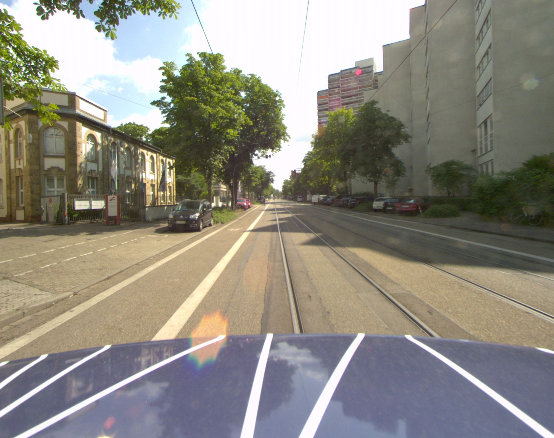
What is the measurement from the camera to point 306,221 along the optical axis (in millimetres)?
18349

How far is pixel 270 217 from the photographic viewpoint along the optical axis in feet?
72.7

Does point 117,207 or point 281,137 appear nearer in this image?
point 117,207

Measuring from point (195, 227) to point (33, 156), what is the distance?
14.3 metres

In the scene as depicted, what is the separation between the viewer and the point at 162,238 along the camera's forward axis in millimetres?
12518

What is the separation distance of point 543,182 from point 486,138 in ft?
64.4

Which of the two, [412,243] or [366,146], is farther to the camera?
[366,146]

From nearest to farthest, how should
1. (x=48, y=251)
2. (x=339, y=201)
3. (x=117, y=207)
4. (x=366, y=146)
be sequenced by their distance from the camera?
(x=48, y=251) < (x=117, y=207) < (x=366, y=146) < (x=339, y=201)

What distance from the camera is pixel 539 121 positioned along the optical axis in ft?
65.9

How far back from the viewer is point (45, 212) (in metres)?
17.1

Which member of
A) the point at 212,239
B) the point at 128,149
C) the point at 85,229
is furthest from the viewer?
the point at 128,149

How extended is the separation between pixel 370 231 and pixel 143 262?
948 cm

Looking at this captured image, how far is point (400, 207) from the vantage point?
20.7 metres

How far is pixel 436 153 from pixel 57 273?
33.1 metres

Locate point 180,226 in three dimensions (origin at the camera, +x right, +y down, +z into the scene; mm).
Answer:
(-4883, 372, 13638)

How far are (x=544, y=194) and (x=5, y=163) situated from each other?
33409 mm

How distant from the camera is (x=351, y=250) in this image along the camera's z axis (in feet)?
27.5

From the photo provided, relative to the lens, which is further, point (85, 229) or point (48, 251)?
point (85, 229)

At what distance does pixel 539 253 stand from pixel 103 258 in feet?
41.4

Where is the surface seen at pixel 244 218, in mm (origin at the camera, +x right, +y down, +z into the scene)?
(-2797, -95, 23518)

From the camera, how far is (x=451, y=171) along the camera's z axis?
25.4 m

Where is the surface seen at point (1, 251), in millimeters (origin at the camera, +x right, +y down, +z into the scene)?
(-9229, 1086, 8922)

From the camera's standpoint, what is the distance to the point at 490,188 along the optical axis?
14213mm
